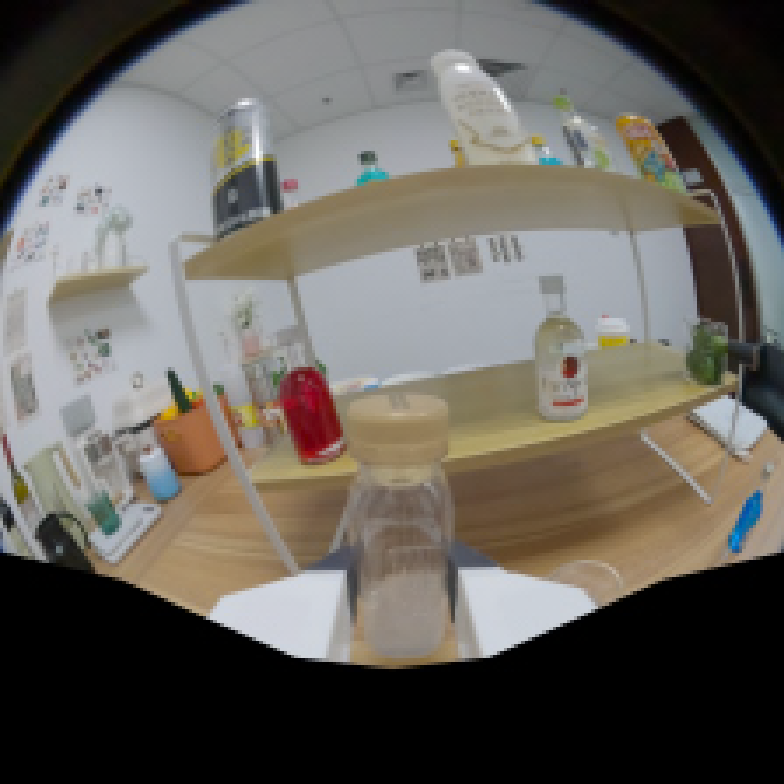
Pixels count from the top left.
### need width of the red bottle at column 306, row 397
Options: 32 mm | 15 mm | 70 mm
32 mm

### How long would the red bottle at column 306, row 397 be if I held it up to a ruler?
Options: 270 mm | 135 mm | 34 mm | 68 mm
68 mm

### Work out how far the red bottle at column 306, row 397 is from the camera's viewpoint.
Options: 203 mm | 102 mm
203 mm

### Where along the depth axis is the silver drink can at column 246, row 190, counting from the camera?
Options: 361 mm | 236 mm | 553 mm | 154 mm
154 mm

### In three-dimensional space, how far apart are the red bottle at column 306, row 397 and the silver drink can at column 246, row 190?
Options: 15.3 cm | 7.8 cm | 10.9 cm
15.3 cm

